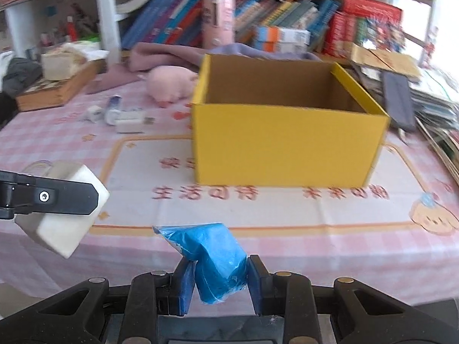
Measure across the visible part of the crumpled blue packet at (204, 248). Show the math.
Actual size: about 3.8 cm
Opposite edges: (189, 225), (234, 292)
Apparent size = sqrt((234 - 189)^2 + (292 - 225)^2) = 81 px
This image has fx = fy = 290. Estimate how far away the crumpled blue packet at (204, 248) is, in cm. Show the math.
Depth = focal length * actual size / apparent size = 290 * 3.8 / 81 = 13.6 cm
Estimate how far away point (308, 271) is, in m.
0.312
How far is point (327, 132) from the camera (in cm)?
31.4
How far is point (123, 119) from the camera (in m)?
0.467
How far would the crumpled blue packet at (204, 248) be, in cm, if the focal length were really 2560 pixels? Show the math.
Depth = focal length * actual size / apparent size = 2560 * 3.8 / 81 = 120.1 cm
